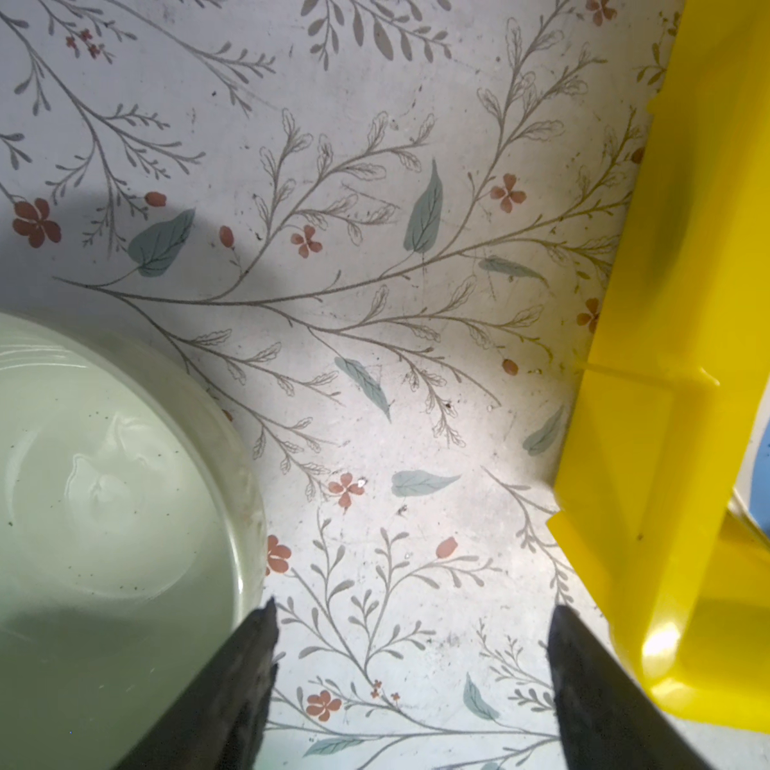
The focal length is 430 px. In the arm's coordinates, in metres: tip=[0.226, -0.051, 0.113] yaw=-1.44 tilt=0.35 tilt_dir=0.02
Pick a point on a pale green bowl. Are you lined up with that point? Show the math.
Pale green bowl: at (28, 525)
Where the gripper would land: (394, 474)
Error right in the image ≈ -0.164 m
Error up in the image ≈ -0.019 m
Image right, in the arm's axes = (cos(yaw), sin(yaw)) = (cos(-1.44), sin(-1.44)) = (0.130, -0.991)
Image up, in the arm's axes = (-sin(yaw), cos(yaw)) = (0.991, 0.130)
Move = error right × image right + error up × image up = -0.164 × (0.130, -0.991) + (-0.019) × (0.991, 0.130) = (-0.040, 0.160) m
Target = tip + move = (0.226, -0.051) + (-0.040, 0.160) = (0.186, 0.109) m
Length of the move = √((-0.040)² + 0.160²) = 0.165 m
Lined up (within 0.02 m)? 0.165 ≥ 0.02, so no
